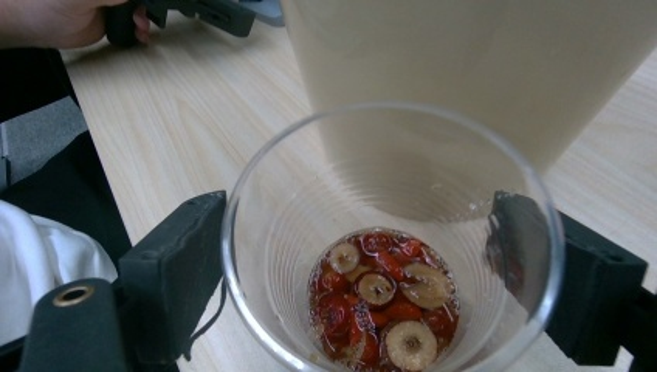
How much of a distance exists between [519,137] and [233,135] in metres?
0.174

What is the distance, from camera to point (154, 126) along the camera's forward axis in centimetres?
24.7

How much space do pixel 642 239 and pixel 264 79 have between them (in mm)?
247

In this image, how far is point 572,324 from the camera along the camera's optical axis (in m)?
0.067

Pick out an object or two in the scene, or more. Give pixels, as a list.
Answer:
- small clear glass cup [392,239]

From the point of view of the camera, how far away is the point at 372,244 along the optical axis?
0.108 meters

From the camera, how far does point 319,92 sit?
0.446ft

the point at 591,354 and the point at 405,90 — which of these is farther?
the point at 405,90

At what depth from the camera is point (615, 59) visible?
0.097 m

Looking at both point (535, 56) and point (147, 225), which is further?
point (147, 225)

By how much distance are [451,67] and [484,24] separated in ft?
0.050

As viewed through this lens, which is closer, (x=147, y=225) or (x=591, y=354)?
(x=591, y=354)

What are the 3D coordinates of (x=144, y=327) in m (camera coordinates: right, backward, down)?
(-0.035, -0.064, 0.027)

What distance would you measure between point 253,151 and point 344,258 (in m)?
0.133

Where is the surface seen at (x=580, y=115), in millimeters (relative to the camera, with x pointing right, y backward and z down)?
(87, -115, -24)

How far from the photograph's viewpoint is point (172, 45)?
31.1 centimetres

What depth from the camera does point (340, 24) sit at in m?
0.101

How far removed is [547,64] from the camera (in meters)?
0.096
